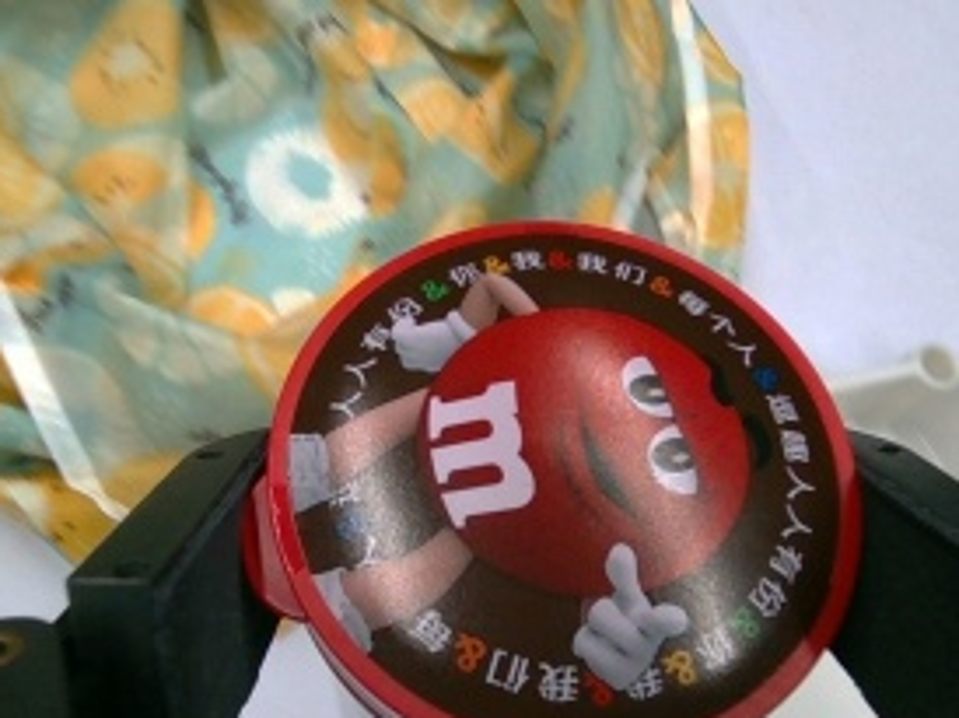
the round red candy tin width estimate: 6cm
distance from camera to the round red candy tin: 8cm
